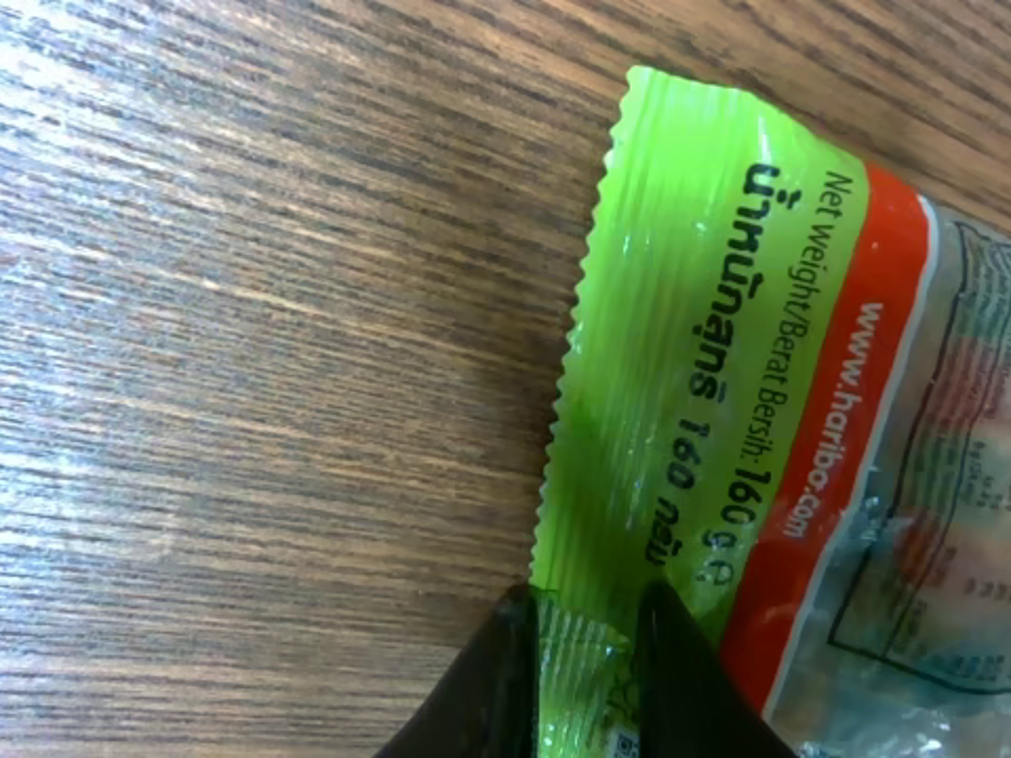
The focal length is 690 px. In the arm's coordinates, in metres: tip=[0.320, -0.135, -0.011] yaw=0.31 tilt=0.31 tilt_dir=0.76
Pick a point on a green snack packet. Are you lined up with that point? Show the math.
Green snack packet: pixel (910, 434)
Spot straight below the gripper: (586, 622)
Offset right in the image ≈ 0.041 m
Offset up in the image ≈ 0.028 m
Image right, in the arm's axes = (cos(yaw), sin(yaw)) = (cos(0.31), sin(0.31)) = (0.952, 0.305)
Image up, in the arm's axes = (-sin(yaw), cos(yaw)) = (-0.305, 0.952)
Move = offset right * image right + offset up * image up = 0.041 * (0.952, 0.305) + 0.028 * (-0.305, 0.952) = (0.030, 0.039) m
New position = tip + move = (0.320, -0.135) + (0.030, 0.039) = (0.350, -0.096) m
Distance to move = sqrt(0.030^2 + 0.039^2) = 0.049 m
Lined up (within 0.02 m)? 0.049 >= 0.02, so no
